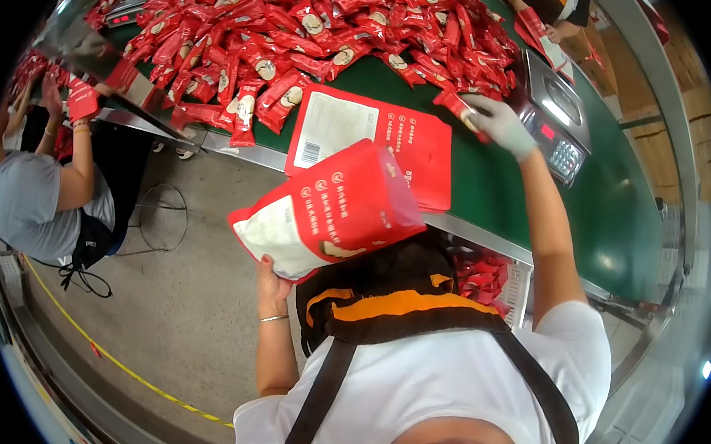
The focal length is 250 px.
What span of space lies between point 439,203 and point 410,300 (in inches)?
10.31

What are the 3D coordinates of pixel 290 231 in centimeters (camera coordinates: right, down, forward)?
(-8.7, 1.2, 32.5)

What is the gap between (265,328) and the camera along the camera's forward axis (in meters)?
0.411

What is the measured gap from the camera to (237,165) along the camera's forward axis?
1000 millimetres

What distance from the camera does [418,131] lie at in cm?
49.0

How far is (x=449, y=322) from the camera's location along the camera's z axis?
0.238 m

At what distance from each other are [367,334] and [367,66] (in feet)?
2.018

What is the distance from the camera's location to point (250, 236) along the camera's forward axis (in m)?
0.369

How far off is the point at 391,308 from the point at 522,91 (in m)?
0.640

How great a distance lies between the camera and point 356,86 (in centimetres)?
58.8

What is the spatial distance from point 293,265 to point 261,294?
102mm

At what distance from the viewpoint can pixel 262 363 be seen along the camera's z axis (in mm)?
381

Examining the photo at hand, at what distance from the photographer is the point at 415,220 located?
32.7cm

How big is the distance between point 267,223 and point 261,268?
0.099 m

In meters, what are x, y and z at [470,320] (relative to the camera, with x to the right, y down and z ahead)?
(0.126, 0.108, 0.235)

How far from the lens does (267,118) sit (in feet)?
1.442

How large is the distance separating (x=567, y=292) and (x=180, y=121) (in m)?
0.791

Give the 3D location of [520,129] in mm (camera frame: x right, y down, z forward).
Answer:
(281, -161, 333)
